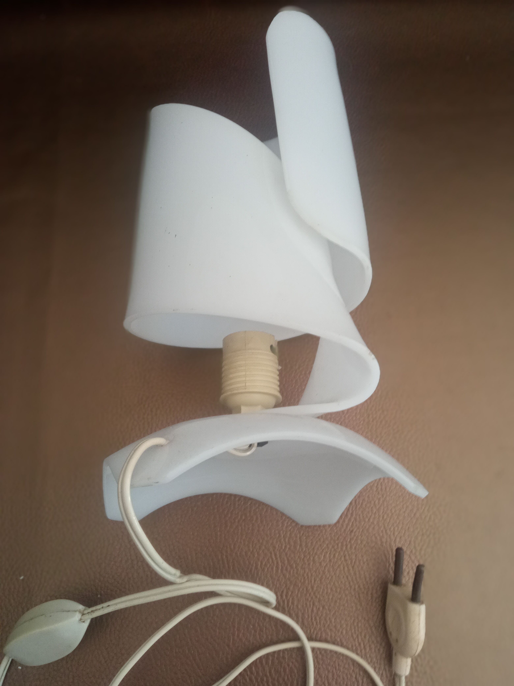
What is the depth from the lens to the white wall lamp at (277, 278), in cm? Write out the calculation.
Edges: (273, 18), (368, 481)
Actual span across the line of sight ≈ 25.9 cm
Apparent span = √((368 − 273)² + (481 − 18)²) = 473 px
Focal length ≈ 530 px
Distance = focal length × actual span / apparent span = 530 × 25.9 / 473 = 29.0 cm
